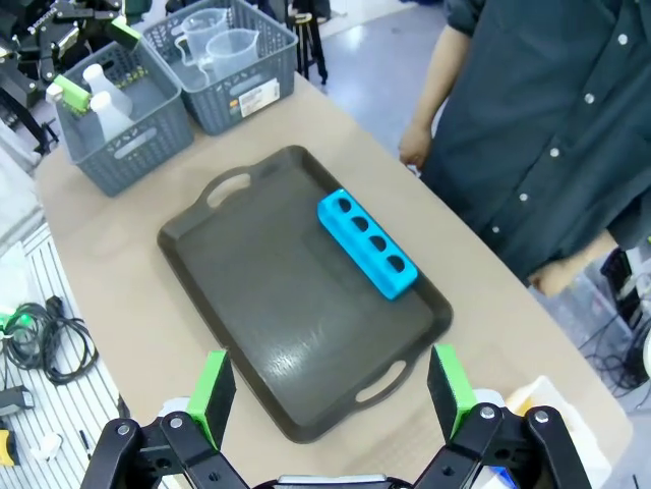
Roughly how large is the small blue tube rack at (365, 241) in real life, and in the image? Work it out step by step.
Physical span ≈ 17.1 cm
Opposite edges: (327, 197), (406, 288)
Span in pixels = sqrt((406 - 327)^2 + (288 - 197)^2) = 121 px
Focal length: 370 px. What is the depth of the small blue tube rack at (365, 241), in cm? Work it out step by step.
Depth = focal length * physical span / span in pixels = 370 * 17.1 / 121 = 52.3 cm
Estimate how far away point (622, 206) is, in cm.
41.6
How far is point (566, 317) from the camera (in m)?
1.374
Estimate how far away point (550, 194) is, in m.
0.493
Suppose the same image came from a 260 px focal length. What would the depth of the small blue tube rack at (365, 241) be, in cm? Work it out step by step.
Depth = focal length * physical span / span in pixels = 260 * 17.1 / 121 = 36.7 cm
